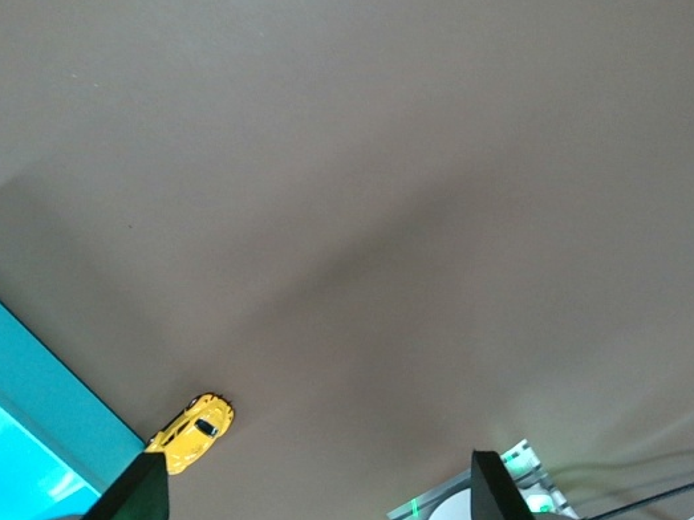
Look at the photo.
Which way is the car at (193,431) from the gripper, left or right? Left.
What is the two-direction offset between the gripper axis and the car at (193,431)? Left: 15.4 cm; down: 13.8 cm.
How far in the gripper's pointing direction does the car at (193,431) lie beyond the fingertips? 34.8 cm.
